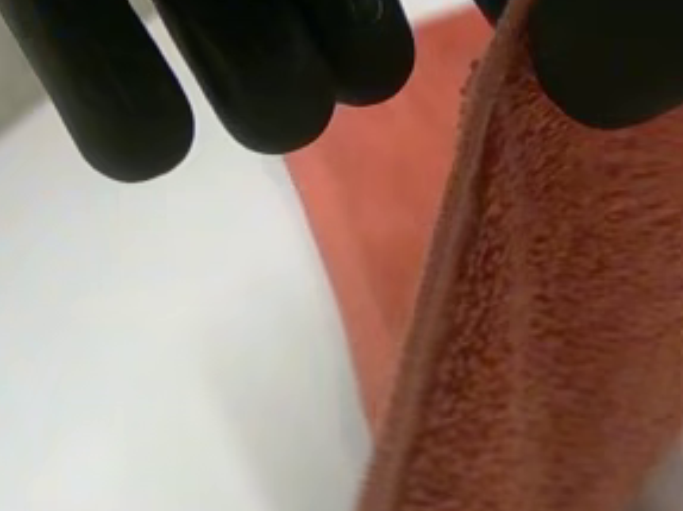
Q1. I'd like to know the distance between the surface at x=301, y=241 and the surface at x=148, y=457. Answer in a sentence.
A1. It comes to 9.6 cm.

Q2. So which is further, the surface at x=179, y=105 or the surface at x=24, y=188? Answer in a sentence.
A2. The surface at x=24, y=188 is more distant.

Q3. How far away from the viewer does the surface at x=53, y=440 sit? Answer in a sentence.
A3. I'd estimate 36.0 cm.

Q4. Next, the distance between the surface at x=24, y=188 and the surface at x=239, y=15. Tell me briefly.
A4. About 47.9 cm apart.

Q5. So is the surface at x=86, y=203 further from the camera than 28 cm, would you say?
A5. Yes.

